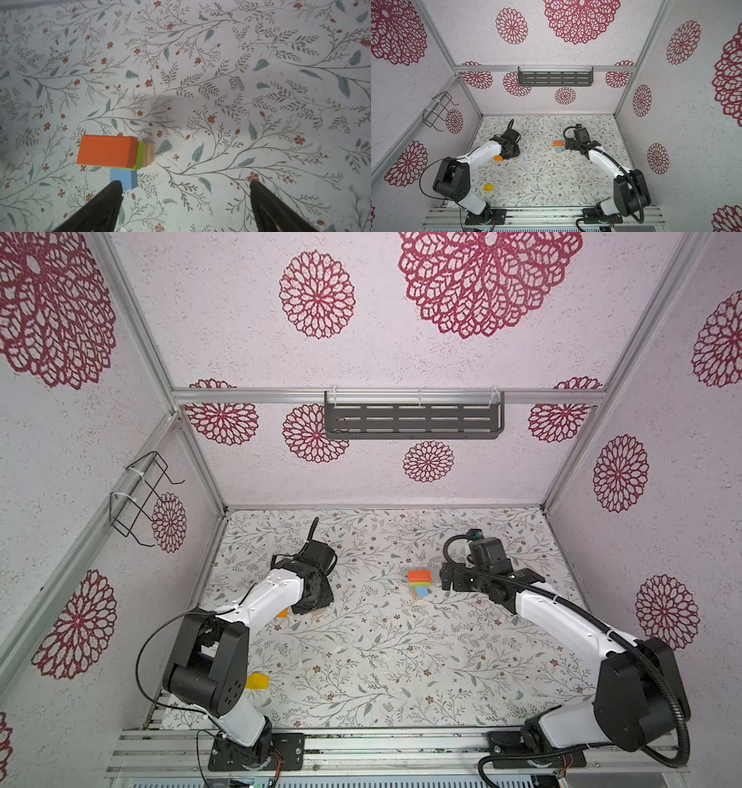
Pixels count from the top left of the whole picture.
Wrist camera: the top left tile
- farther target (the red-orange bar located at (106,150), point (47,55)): point (47,55)
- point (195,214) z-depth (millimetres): 208
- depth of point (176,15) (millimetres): 299
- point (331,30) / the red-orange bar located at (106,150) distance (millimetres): 403
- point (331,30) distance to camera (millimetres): 237
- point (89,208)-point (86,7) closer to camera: point (89,208)
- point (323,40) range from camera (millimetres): 235
